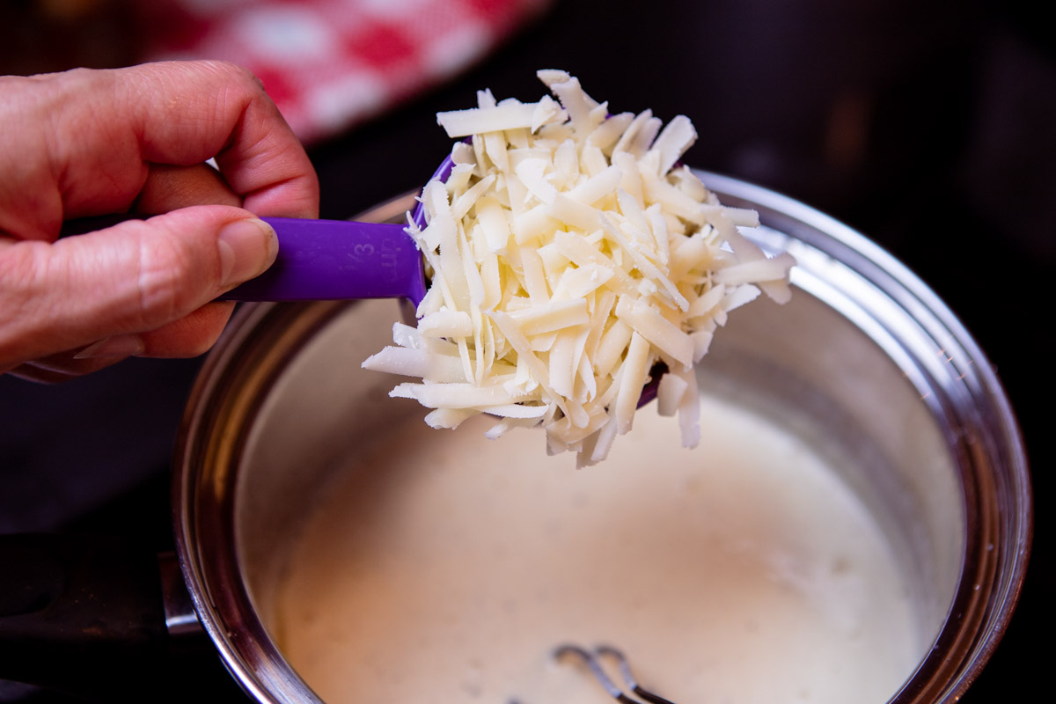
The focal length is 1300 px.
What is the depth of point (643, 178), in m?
0.27
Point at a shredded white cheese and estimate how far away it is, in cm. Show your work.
Location: (572, 270)
Opposite edges: (452, 425), (686, 118)
Apparent size = sqrt((686 - 452)^2 + (425 - 118)^2) = 386 px
True size: about 7.7 cm
Depth = focal length * true size / apparent size = 1300 * 7.7 / 386 = 25.9 cm
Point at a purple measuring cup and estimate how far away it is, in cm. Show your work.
Location: (328, 257)
Opposite edges: (62, 234), (423, 263)
Apparent size = sqrt((423 - 62)^2 + (263 - 234)^2) = 362 px
True size: about 7.3 cm
Depth = focal length * true size / apparent size = 1300 * 7.3 / 362 = 26.2 cm
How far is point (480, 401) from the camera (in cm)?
25.2
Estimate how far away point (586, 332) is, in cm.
25.5
